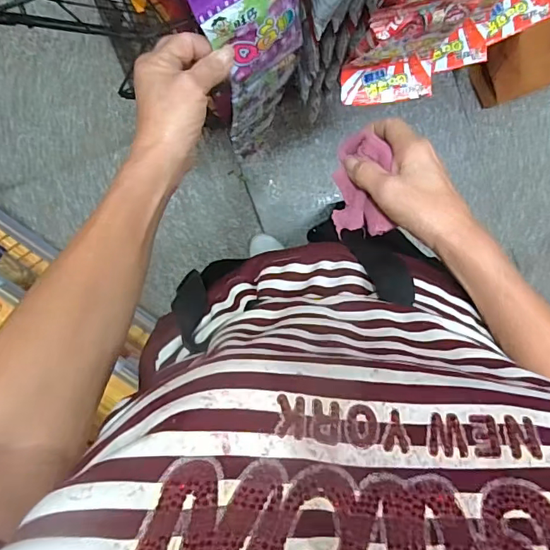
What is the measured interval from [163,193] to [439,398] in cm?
24.7

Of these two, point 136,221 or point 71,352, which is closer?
point 71,352

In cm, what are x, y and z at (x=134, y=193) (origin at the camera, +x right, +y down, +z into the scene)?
(-10.1, -5.9, 33.9)

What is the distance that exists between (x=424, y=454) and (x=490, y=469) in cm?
2.5

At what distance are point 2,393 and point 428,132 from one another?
3.861 ft

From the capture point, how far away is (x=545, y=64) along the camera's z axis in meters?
1.019

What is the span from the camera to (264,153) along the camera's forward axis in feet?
3.955

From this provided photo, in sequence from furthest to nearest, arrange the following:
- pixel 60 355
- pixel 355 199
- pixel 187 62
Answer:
pixel 355 199
pixel 187 62
pixel 60 355

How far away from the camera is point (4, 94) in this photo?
1211 mm

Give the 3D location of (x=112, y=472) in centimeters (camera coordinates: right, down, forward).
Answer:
(-5.6, 6.8, 17.2)

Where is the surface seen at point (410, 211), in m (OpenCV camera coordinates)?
(0.108, -0.051, 0.369)

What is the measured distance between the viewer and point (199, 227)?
1242 mm

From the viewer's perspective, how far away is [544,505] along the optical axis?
170 millimetres

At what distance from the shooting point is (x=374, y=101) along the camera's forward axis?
1.522ft

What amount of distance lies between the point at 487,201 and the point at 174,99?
107.7 centimetres

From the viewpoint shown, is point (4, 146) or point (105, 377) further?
point (4, 146)

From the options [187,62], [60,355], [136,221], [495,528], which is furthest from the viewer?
[187,62]

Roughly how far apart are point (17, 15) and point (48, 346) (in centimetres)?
32.1

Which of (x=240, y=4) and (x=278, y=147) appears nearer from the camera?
(x=240, y=4)

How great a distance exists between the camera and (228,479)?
0.170 metres

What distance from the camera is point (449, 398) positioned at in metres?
0.198

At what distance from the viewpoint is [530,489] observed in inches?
6.85

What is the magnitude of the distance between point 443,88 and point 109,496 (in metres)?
1.269
